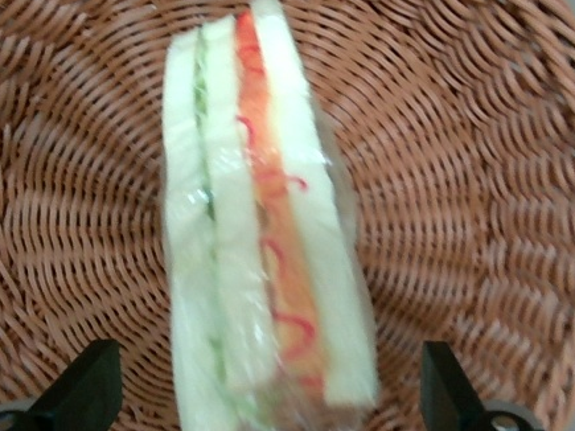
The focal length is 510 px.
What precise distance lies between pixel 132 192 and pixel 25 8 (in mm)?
84

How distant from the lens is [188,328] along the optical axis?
0.132 metres

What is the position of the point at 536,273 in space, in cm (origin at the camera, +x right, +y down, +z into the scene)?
(10.2, 2.4, 20.7)

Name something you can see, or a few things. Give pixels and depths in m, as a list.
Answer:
- reddish-brown wicker basket (481, 127): 0.215 m
- sandwich (265, 243): 0.135 m

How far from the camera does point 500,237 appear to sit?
22.2 centimetres

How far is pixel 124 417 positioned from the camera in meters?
0.250

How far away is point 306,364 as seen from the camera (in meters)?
0.127

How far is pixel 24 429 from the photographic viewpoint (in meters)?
0.110

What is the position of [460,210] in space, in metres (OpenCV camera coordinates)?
(0.078, -0.002, 0.226)

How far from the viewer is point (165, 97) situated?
161 mm

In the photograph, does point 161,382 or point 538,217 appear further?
point 161,382

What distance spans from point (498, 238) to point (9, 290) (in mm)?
224

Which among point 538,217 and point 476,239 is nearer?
point 538,217

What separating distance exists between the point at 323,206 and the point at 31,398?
178 millimetres

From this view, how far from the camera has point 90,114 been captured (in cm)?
22.5

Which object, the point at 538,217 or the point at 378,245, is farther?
the point at 378,245

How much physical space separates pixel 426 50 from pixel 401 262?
0.307ft

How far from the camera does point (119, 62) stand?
21.9 centimetres
